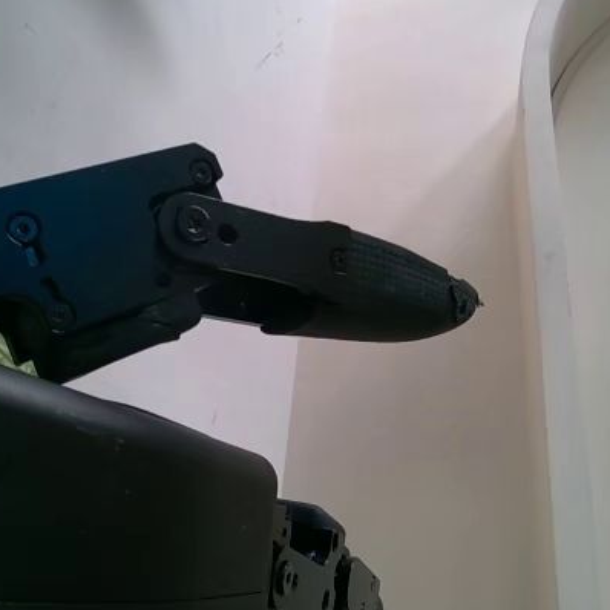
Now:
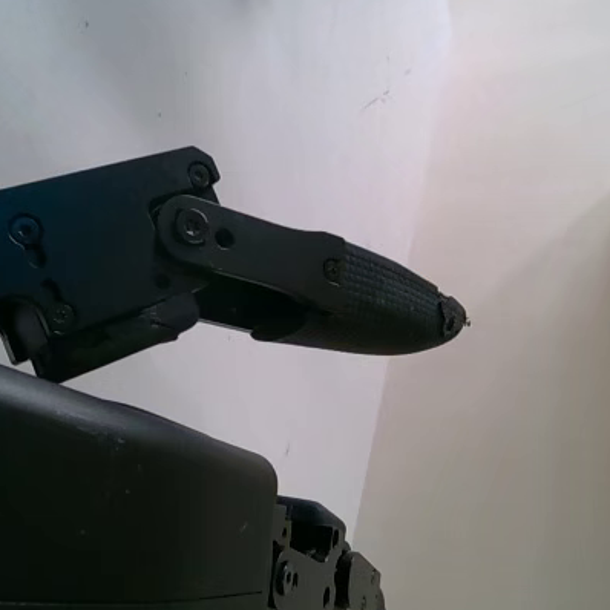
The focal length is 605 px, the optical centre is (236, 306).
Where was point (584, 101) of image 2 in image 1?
[464, 39]
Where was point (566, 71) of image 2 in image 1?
[445, 9]
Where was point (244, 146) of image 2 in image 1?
[145, 116]
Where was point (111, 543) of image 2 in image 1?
on the gripper
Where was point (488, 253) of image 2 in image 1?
[385, 194]
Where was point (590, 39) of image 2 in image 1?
out of view
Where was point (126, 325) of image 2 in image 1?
on the gripper
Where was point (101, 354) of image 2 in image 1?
on the gripper
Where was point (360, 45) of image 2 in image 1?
out of view
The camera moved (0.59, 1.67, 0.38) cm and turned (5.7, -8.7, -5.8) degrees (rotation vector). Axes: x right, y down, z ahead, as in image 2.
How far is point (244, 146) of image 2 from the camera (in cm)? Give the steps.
Match in image 1: (145, 116)
Lens distortion: small
Corrected for the turn = (145, 116) rotated by (-5.7, 8.7, 5.8) degrees = (255, 178)
Parallax in y = 178 − 146 = 32 px
Pixels from centre = 178 − 306 = -128 px
Depth = (focal length × move down − pixels from centre × move ahead) ÷ parallax = (605 × 1.67 − (-128) × 0.38) ÷ 32 = (1010.35 − (-48.64)) ÷ 32 = 1058.99 ÷ 32 = 33.1 cm
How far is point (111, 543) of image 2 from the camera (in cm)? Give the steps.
Match in image 1: it moves with the camera, so can't triangulate
Depth by eye ≈ 6.7 cm
